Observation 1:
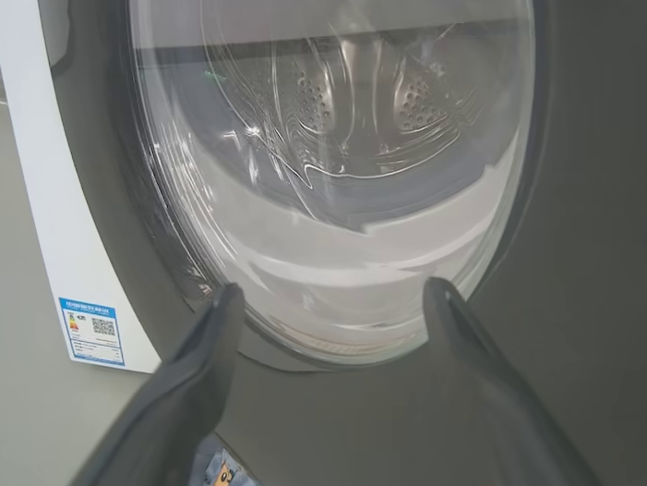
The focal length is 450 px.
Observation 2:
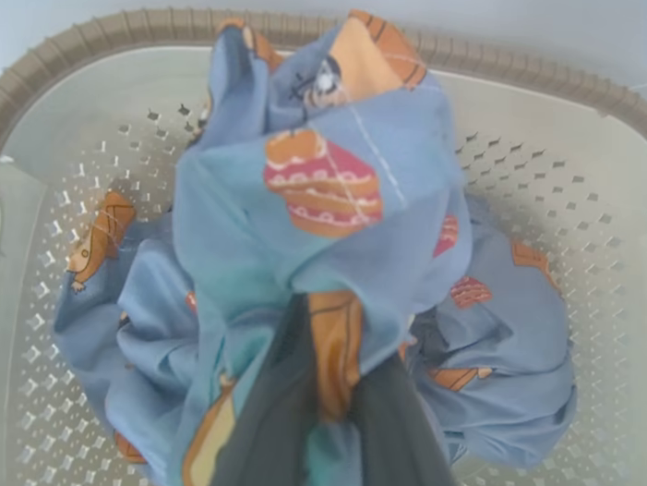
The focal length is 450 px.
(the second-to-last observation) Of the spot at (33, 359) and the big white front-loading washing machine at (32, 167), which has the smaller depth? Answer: Should be the big white front-loading washing machine at (32, 167).
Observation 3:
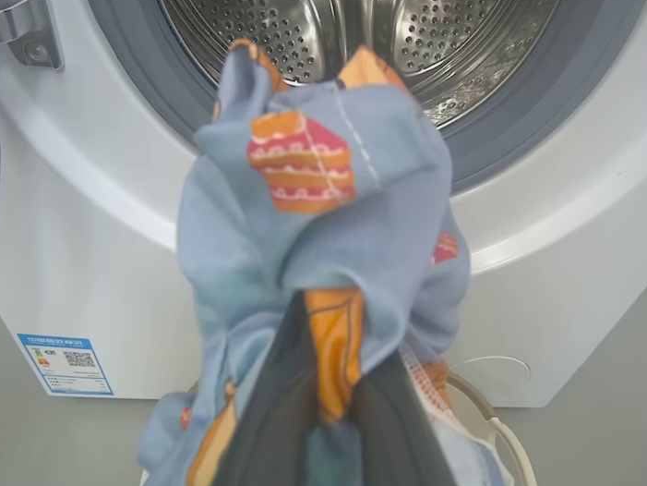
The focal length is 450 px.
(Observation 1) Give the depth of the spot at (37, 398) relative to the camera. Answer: I'd estimate 56.9 centimetres.
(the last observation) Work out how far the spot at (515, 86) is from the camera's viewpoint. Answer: I'd say 31.4 centimetres.
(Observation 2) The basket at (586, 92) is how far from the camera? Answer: Maybe 18.2 centimetres.
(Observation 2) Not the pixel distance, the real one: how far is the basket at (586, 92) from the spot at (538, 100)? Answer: Somewhere around 1.9 centimetres.
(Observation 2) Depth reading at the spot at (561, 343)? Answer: 22.9 centimetres from the camera.
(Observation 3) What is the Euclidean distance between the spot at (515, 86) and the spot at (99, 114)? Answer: The distance is about 28.4 centimetres.
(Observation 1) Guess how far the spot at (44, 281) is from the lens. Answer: Depth: 71.4 centimetres.
